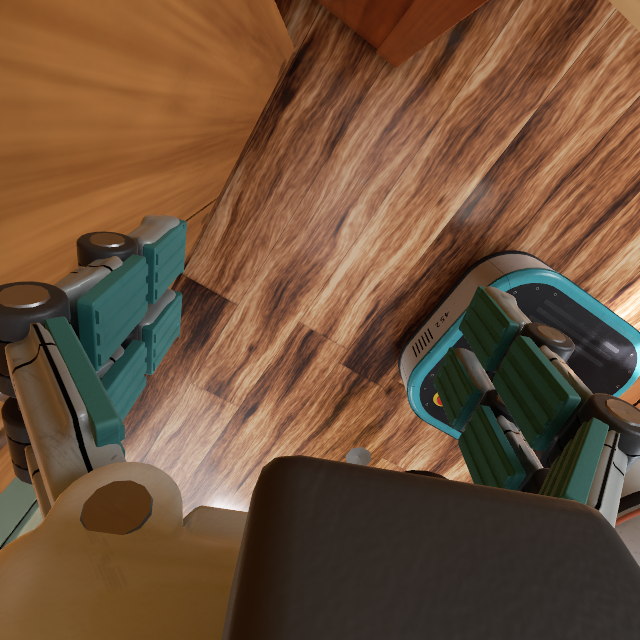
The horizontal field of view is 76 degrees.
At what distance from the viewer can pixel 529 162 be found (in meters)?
0.933

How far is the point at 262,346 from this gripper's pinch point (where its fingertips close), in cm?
102.3

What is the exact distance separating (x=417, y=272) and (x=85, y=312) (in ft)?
3.349

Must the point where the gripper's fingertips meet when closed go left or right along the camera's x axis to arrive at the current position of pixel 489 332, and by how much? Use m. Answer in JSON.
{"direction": "right", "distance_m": 0.056}

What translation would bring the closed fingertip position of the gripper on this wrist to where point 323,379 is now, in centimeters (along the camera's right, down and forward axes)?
(0.9, 17.7, 105.5)

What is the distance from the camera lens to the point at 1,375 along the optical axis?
8.2 cm

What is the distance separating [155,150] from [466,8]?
0.342 metres

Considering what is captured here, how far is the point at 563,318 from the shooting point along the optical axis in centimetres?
88.7

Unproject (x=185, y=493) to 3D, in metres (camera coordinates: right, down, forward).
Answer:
(-0.473, 0.610, 1.424)

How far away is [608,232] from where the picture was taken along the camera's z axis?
100.2 centimetres

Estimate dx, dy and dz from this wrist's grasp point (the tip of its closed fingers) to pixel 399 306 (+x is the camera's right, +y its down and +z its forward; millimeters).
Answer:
(214, -36, 947)

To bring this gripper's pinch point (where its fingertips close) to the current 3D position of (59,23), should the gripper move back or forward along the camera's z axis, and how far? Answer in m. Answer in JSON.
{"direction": "forward", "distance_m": 0.021}

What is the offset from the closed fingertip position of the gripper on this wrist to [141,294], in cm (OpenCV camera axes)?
(-5.0, -0.7, -4.0)

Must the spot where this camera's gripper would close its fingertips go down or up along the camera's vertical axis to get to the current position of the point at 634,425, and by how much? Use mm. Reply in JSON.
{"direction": "down", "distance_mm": 24}

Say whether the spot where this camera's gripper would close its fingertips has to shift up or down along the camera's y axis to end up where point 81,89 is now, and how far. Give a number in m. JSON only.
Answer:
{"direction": "up", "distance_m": 0.119}

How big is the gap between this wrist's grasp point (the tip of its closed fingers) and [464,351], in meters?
0.058

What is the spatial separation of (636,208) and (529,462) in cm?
115.1

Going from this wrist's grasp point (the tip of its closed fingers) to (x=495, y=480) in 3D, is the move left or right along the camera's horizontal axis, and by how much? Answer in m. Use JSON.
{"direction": "right", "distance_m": 0.050}

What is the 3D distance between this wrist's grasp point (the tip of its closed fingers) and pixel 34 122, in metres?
0.168

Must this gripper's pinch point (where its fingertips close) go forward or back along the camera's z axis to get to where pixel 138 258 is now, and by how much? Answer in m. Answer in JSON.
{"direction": "back", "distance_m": 0.043}
